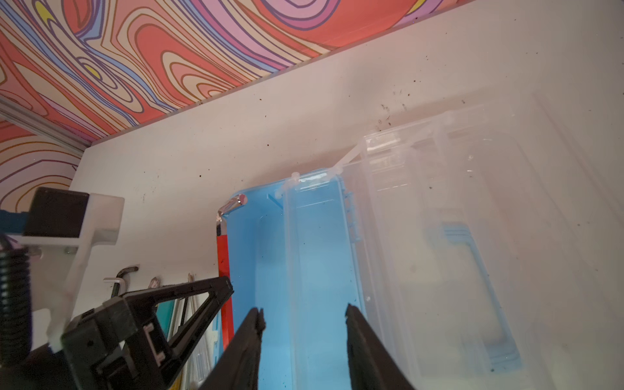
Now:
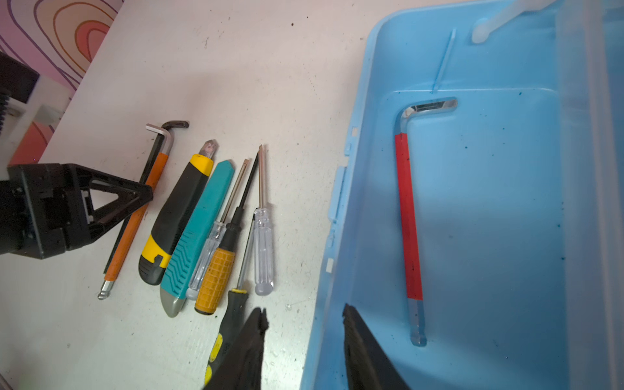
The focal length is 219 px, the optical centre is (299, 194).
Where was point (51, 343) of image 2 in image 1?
out of view
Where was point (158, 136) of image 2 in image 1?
[115, 284]
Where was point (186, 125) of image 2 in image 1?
[136, 268]
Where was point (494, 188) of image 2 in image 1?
[320, 266]
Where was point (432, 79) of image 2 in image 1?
[277, 207]
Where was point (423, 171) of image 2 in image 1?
[285, 265]
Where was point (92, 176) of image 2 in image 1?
moved
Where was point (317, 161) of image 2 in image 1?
hidden
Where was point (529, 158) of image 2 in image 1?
[332, 243]
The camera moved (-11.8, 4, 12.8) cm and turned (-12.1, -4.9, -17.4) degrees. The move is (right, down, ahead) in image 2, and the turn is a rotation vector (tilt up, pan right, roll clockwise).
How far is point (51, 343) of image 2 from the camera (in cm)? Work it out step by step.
Same point in image 1: out of view, so can't triangulate
Estimated depth ~ 27.1 cm
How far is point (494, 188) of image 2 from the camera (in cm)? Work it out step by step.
Same point in image 1: (320, 266)
Lens distortion: small
Without the rotation = (320, 266) rotated by (12.1, 4.9, 17.4) degrees = (323, 224)
Parallax in x = 323 - 494 = -171 px
Pixels from centre = 323 - 299 = 24 px
Depth = (focal length * move right - pixels from centre * move ahead) / parallax = (219 * (-11.8) - 24 * 12.8) / (-171) = (-2584.2 - 307.2) / (-171) = -2891.4 / (-171) = 16.9 cm
